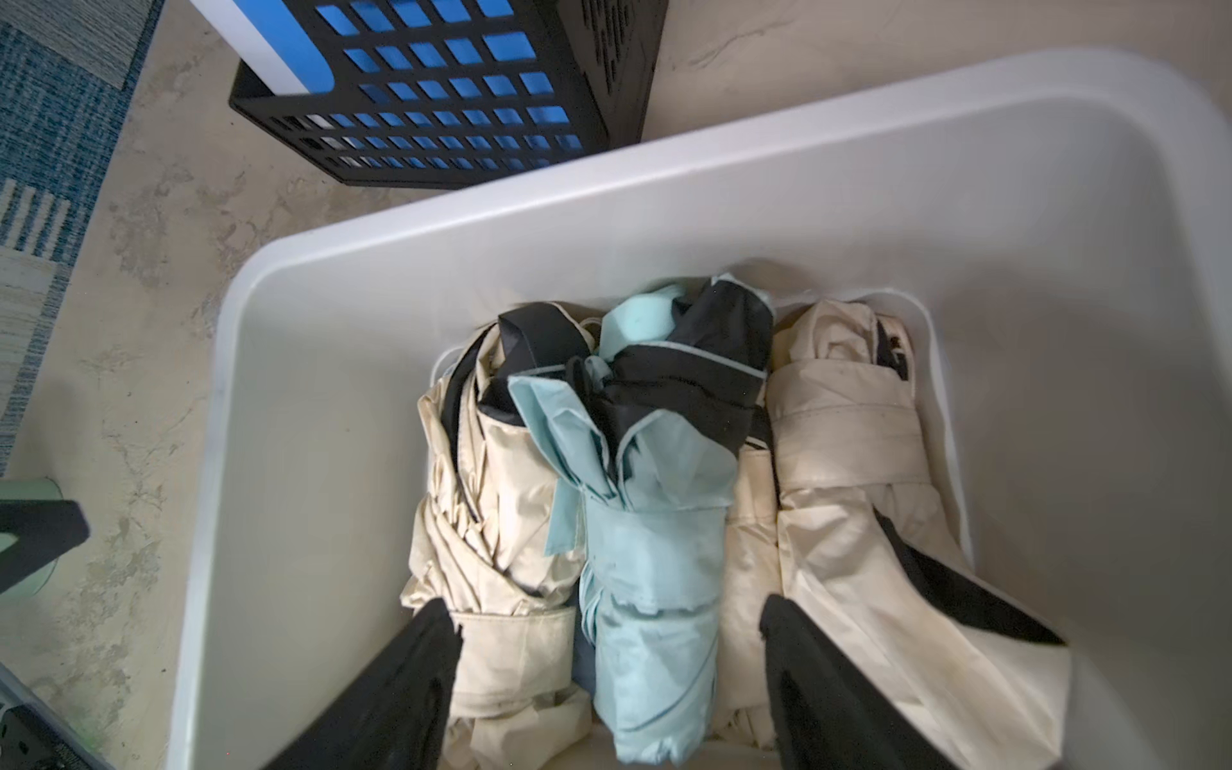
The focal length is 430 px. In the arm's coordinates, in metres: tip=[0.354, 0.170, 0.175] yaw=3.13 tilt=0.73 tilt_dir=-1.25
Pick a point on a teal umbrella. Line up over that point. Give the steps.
Teal umbrella: pixel (657, 532)
Spot straight below the gripper: (658, 579)
Offset right in the picture ≈ 0.000 m
Offset up in the picture ≈ 0.015 m
Picture right, in the arm's axes = (cos(yaw), sin(yaw)) = (cos(3.13), sin(3.13)) = (-1.000, 0.012)
Picture up, in the arm's axes = (-sin(yaw), cos(yaw)) = (-0.012, -1.000)
Move = offset right * picture right + offset up * picture up = 0.000 * (-1.000, 0.012) + 0.015 * (-0.012, -1.000) = (0.000, -0.015) m
Goal = tip + move = (0.354, 0.170) + (0.000, -0.015) = (0.354, 0.155) m
Distance to move = sqrt(0.000^2 + (-0.015)^2) = 0.015 m
Lined up already (within 0.02 m)? 0.015 < 0.02, so yes
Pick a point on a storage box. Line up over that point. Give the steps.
Storage box: pixel (667, 200)
Spot straight below the gripper: (658, 579)
Offset right in the picture ≈ 0.011 m
Offset up in the picture ≈ 0.112 m
Picture right, in the arm's axes = (cos(yaw), sin(yaw)) = (cos(3.13), sin(3.13)) = (-1.000, 0.012)
Picture up, in the arm's axes = (-sin(yaw), cos(yaw)) = (-0.012, -1.000)
Move = offset right * picture right + offset up * picture up = 0.011 * (-1.000, 0.012) + 0.112 * (-0.012, -1.000) = (-0.012, -0.112) m
Goal = tip + move = (0.354, 0.170) + (-0.012, -0.112) = (0.342, 0.058) m
Distance to move = sqrt((-0.012)^2 + (-0.112)^2) = 0.113 m
Lined up already (within 0.02 m)? 0.113 >= 0.02, so no
